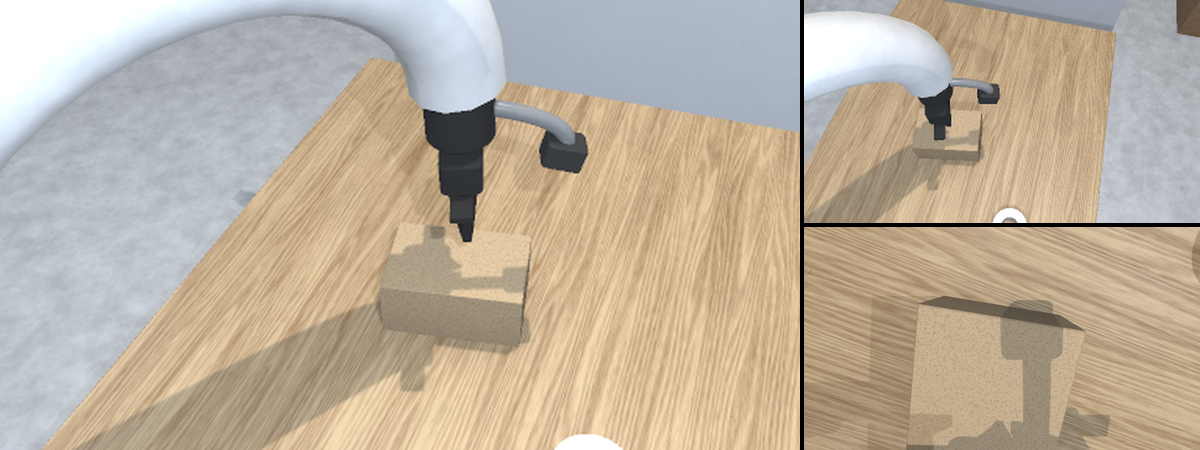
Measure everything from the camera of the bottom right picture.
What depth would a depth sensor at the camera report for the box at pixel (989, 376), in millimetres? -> 130 millimetres
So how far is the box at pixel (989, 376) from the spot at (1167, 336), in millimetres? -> 154 millimetres
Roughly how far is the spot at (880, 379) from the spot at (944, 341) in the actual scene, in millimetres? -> 107 millimetres
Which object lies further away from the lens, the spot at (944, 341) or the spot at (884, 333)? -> the spot at (884, 333)
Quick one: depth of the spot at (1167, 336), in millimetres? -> 190 millimetres
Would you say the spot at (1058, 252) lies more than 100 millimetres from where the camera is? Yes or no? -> yes
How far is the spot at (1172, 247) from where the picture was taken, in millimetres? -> 173 millimetres
